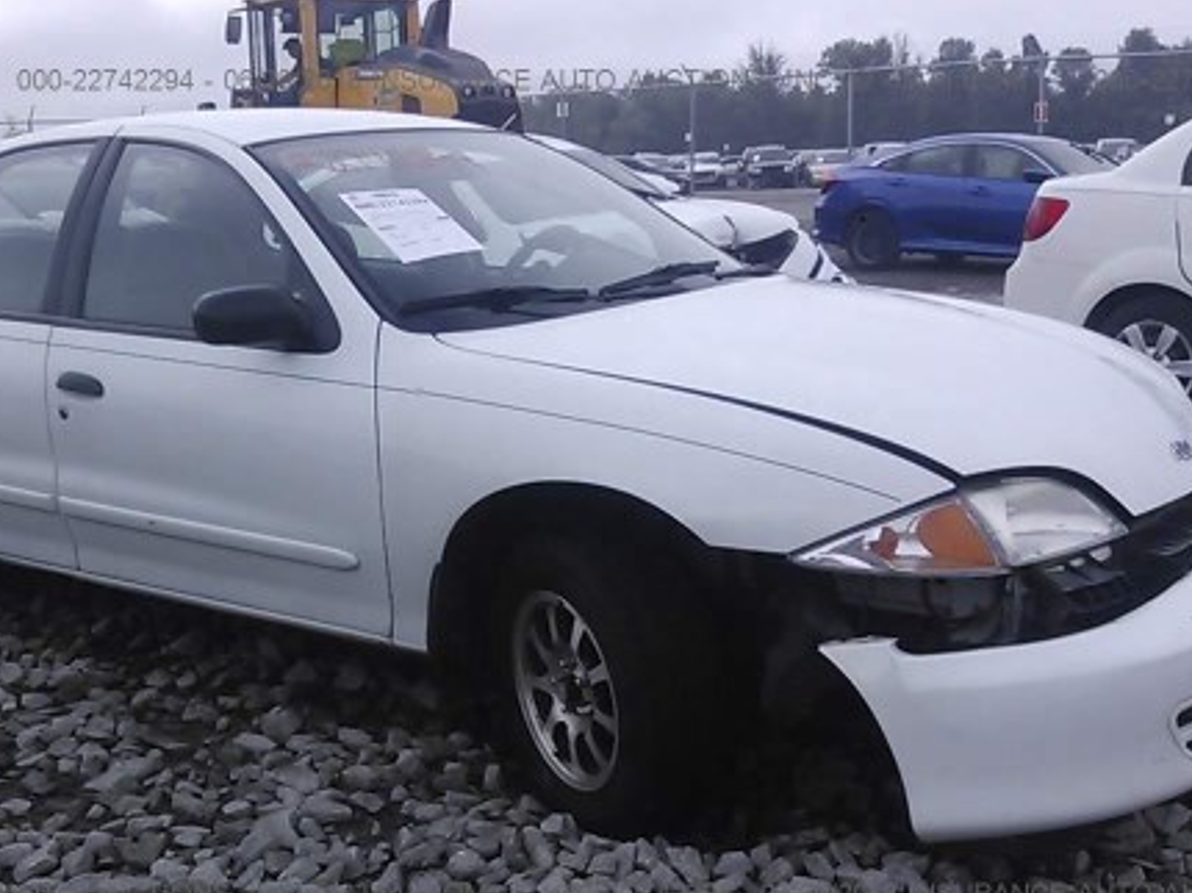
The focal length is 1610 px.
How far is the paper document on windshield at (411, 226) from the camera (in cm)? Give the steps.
Edge pixels: (340, 194), (482, 249)
True size: about 37.9 cm
Size in the image = sqrt((482 - 340)^2 + (249 - 194)^2) = 152 px
Distance from the camera = focal length * true size / size in the image = 1610 * 37.9 / 152 = 401.4 cm
